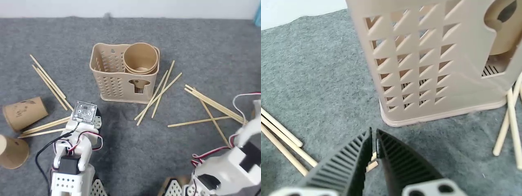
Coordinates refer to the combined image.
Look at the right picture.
Query: Estimate, in the real 3D scene, the distance from the spot at pixel (438, 150) to the spot at pixel (269, 175). (in cm) A rough figure will do.
Result: 18 centimeters.
Query: How far into the scene is the basket at (424, 61), counting from the camera? (in cm) A rough figure will do.
Result: 14 centimeters.
Query: Is the separation between the spot at pixel (498, 139) and the camera under 9.9 centimeters? True or false?
Result: False.
